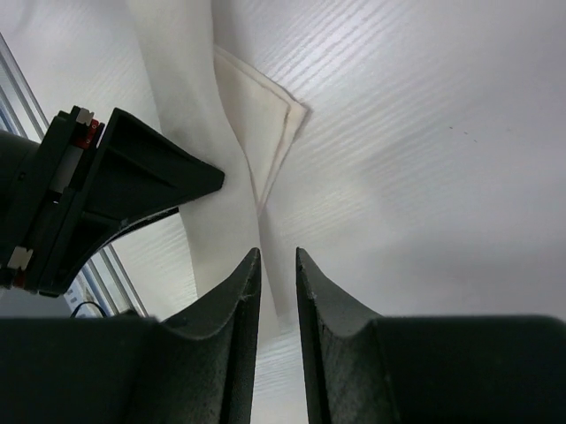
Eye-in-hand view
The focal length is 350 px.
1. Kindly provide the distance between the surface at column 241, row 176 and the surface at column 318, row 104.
77 mm
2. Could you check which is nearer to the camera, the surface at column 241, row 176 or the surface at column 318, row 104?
The surface at column 318, row 104
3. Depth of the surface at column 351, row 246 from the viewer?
225 mm
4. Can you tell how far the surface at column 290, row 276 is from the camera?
255 mm
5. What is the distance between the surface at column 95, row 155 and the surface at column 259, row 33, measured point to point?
126 mm
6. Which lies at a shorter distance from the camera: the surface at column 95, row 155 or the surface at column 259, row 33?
The surface at column 95, row 155
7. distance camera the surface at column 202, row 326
74 mm
